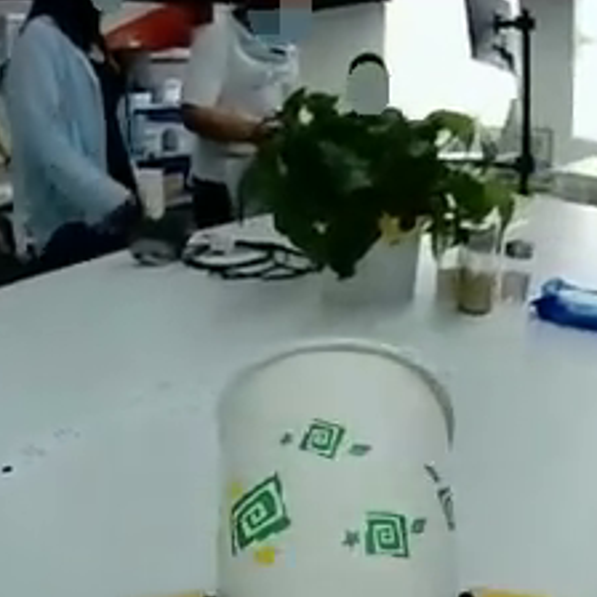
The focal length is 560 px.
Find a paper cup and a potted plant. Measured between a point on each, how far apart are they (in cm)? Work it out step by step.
Paper cup: at (337, 571), depth ≈ 10.1 cm
Potted plant: at (350, 185), depth ≈ 68.6 cm
Gap across the image ≈ 22.9 cm
Depth gap = 68.6 − 10.1 = 58.5 cm
Total distance = √(gap across the image² + depth gap²) = √(22.9² + 58.5²) = 62.8 cm
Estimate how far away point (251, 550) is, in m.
0.11
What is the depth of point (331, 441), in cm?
12.3
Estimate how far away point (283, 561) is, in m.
0.10
